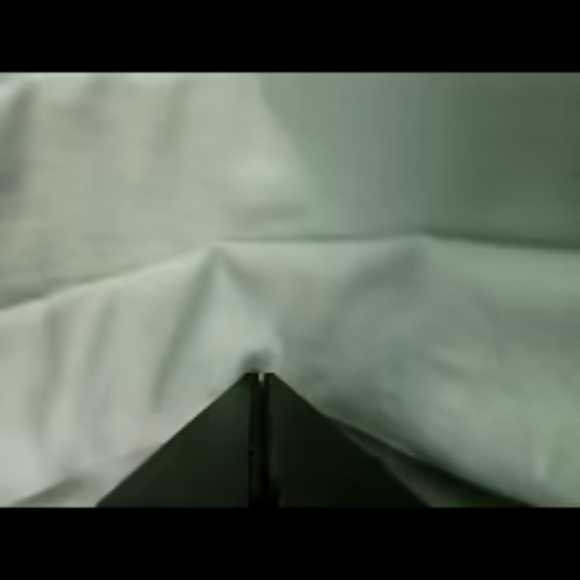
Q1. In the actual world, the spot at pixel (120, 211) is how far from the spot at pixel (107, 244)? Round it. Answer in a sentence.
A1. The estimated distance from the spot at pixel (107, 244) to the spot at pixel (120, 211) is 1 centimeter.

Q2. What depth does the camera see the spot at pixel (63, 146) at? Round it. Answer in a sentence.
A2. The picture puts the spot at pixel (63, 146) at a depth of 17 centimeters.

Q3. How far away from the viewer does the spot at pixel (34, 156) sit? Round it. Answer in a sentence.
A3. The spot at pixel (34, 156) appears at a camera distance of 17 centimeters.

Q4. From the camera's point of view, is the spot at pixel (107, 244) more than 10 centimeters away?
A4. yes

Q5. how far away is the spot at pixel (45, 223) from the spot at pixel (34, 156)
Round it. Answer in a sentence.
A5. Going straight from the spot at pixel (34, 156) to the spot at pixel (45, 223) covers 2 centimeters.

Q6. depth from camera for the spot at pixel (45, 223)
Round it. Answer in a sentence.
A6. The spot at pixel (45, 223) has a depth from the camera of 18 centimeters.

